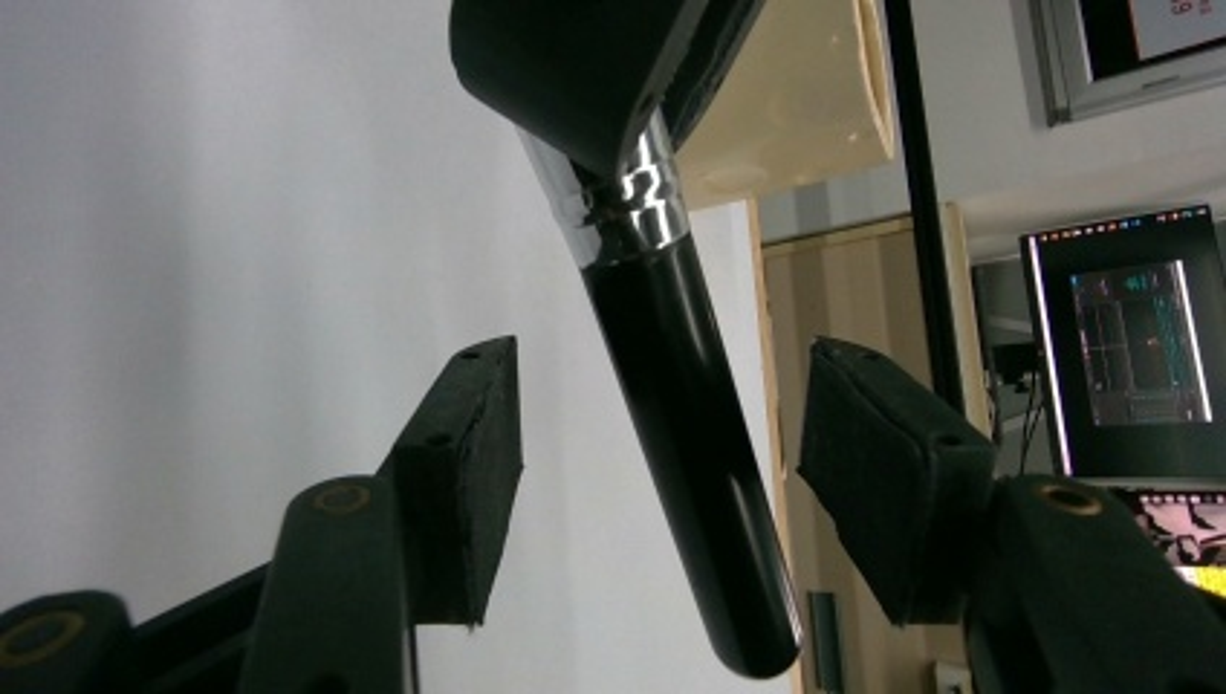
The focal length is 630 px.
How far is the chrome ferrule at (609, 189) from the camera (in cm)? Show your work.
True size: about 1.9 cm
Endpoints: (549, 203), (679, 173)
Size in pixels = sqrt((679 - 549)^2 + (203 - 173)^2) = 133 px
Depth = focal length * true size / size in pixels = 630 * 1.9 / 133 = 9.0 cm
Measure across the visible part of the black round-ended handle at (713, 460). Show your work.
True size: about 1.6 cm
Endpoints: (654, 480), (750, 448)
Size in pixels = sqrt((750 - 654)^2 + (480 - 448)^2) = 101 px
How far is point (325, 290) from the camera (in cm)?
15.2
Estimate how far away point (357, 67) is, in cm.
16.8
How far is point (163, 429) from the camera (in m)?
0.119
